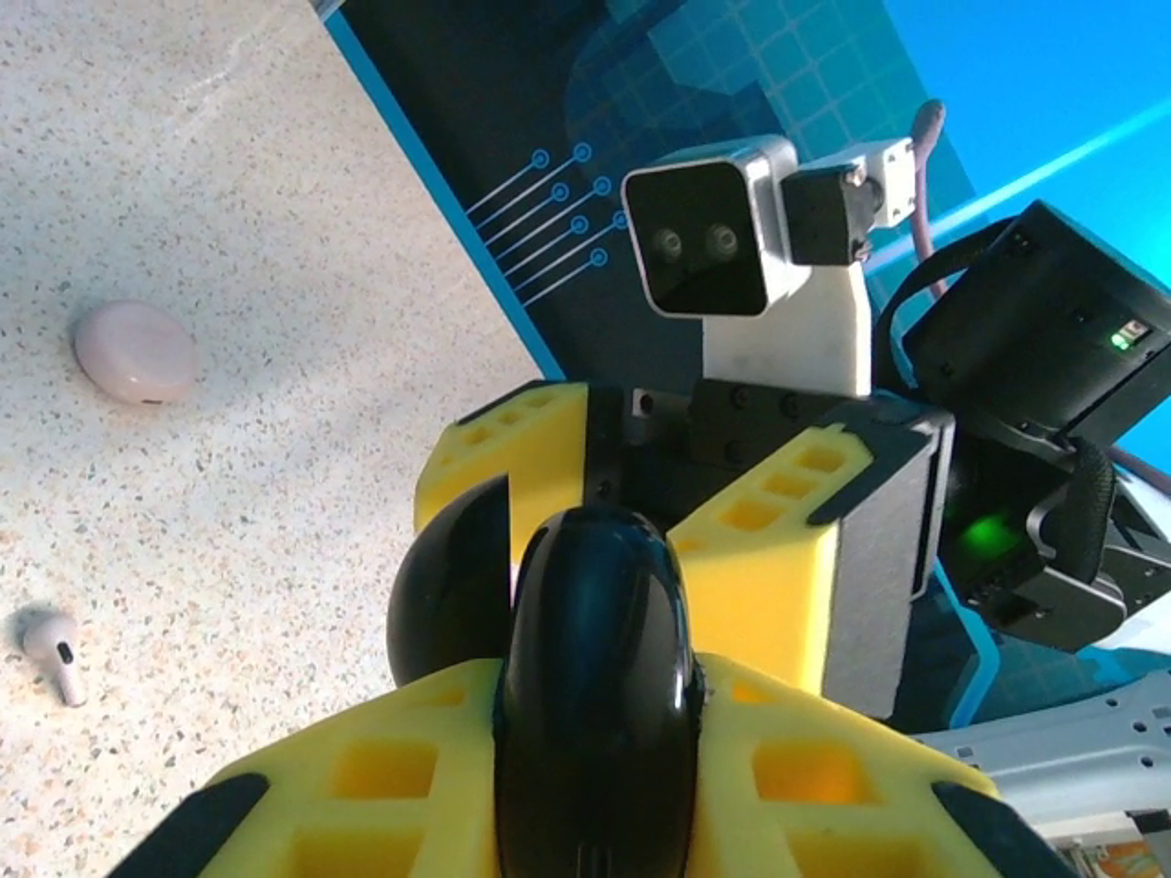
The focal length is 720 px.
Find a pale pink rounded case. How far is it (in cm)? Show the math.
Location: (134, 352)
Edges: (135, 300), (135, 405)
Size in pixels = 405 − 300 = 105 px
Physical size ≈ 4.7 cm
Distance = focal length × physical size / size in pixels = 720 × 4.7 / 105 = 32.2 cm
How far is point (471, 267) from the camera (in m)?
0.664
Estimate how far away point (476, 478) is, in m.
0.183
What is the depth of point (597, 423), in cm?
21.1
